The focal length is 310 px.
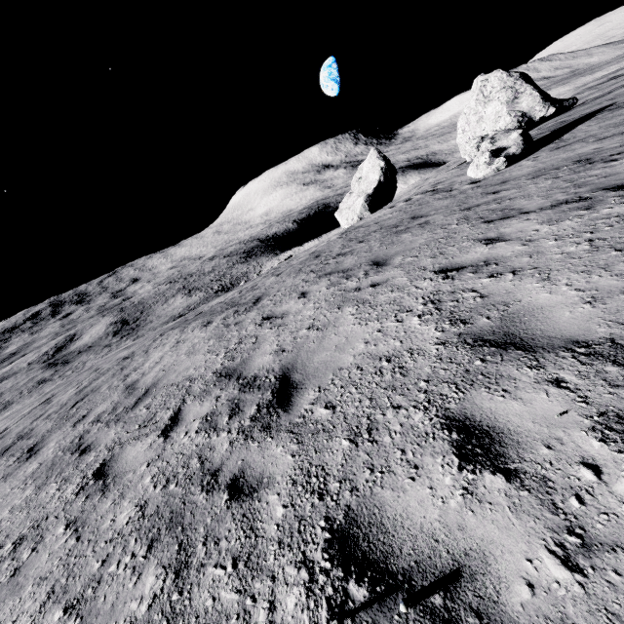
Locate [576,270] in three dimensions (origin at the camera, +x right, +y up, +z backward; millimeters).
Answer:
(2805, 439, -3307)

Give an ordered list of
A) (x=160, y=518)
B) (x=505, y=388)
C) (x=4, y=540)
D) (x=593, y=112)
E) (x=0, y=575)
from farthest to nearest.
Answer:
(x=593, y=112)
(x=4, y=540)
(x=0, y=575)
(x=160, y=518)
(x=505, y=388)

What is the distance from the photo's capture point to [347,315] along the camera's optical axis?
5.18 m

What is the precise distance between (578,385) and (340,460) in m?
1.79

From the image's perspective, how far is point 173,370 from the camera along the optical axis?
718 centimetres

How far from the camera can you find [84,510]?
363 centimetres

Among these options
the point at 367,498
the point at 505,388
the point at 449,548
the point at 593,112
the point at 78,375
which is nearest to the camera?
the point at 449,548

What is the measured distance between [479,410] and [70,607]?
354 centimetres

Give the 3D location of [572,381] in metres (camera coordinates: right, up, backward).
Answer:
(1.83, -0.49, -2.19)

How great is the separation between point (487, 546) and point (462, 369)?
4.85 feet

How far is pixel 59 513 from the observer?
151 inches

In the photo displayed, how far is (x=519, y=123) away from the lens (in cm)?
1161

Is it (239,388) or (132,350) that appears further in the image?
(132,350)

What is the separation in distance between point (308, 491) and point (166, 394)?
4.52 meters

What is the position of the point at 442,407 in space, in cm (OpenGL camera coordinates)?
(106, -77, -254)

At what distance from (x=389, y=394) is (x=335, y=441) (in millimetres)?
673

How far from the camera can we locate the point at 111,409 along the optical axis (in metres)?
6.70

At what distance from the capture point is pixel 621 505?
149 cm

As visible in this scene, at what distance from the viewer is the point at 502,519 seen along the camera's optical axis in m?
1.66

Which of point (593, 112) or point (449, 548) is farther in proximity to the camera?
point (593, 112)

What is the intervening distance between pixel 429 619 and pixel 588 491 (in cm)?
101

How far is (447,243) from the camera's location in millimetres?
6082

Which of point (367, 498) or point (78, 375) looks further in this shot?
point (78, 375)
